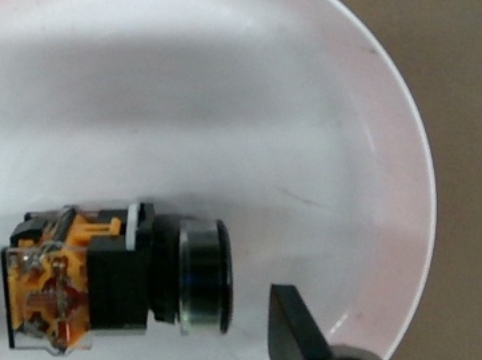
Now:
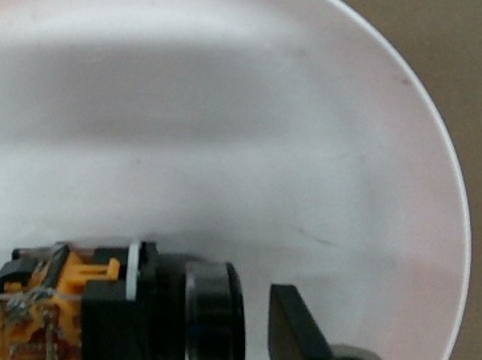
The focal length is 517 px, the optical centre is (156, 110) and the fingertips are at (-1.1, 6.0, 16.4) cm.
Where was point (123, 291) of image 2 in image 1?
[124, 244]
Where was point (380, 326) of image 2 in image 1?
[357, 280]
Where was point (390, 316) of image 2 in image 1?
[367, 272]
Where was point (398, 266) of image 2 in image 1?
[374, 226]
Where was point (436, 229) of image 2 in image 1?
[407, 195]
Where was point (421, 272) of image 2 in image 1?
[394, 234]
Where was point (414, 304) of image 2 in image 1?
[388, 262]
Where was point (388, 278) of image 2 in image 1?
[365, 237]
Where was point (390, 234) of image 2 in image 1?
[367, 198]
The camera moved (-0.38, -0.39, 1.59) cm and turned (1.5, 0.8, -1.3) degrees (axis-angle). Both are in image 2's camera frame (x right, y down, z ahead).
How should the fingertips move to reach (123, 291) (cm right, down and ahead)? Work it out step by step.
In image 1: (124, 244)
Lens distortion: small
Without the rotation = (124, 244) rotated by (-1.5, -0.8, 1.3) degrees = (113, 258)
Disparity in y = 258 - 291 = -33 px
Pixels from centre = 258 - 110 = 148 px
Depth = (focal length · move down - pixels from centre · move ahead) / disparity = (517 · (-0.39) - 148 · 1.59) / (-33) = (-201.63 - 235.32) / (-33) = -436.95 / (-33) = 13.2 cm
Right of the camera = (x - centre x) · depth / focal length = (123 - 156) · 13.2 / 517 = -0.8 cm
Down from the camera = (y - centre y) · depth / focal length = (291 - 110) · 13.2 / 517 = 4.6 cm
From the fingertips = (right, down, depth) - fingertips = (-0.8, 4.6, 13.2) - (-1.1, 6.0, 16.4) = (0.3, -1.4, -3.2) cm
Is that point where the fingertips would close? maybe
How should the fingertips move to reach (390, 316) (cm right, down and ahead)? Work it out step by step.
In image 1: (367, 272)
Lens distortion: small
Without the rotation = (367, 272) rotated by (-1.5, -0.8, 1.3) degrees = (357, 291)
Disparity in x = 357 - 390 = -33 px
Pixels from centre = 357 - 156 = 201 px
Depth = (focal length · move right - pixels from centre · move ahead) / disparity = (517 · (-0.38) - 201 · 1.59) / (-33) = (-196.46 - 319.59) / (-33) = -516.05 / (-33) = 15.6 cm
Right of the camera = (x - centre x) · depth / focal length = (390 - 156) · 15.6 / 517 = 7.1 cm
Down from the camera = (y - centre y) · depth / focal length = (316 - 110) · 15.6 / 517 = 6.2 cm
From the fingertips = (right, down, depth) - fingertips = (7.1, 6.2, 15.6) - (-1.1, 6.0, 16.4) = (8.2, 0.2, -0.8) cm
Is that point where the fingertips would close? no
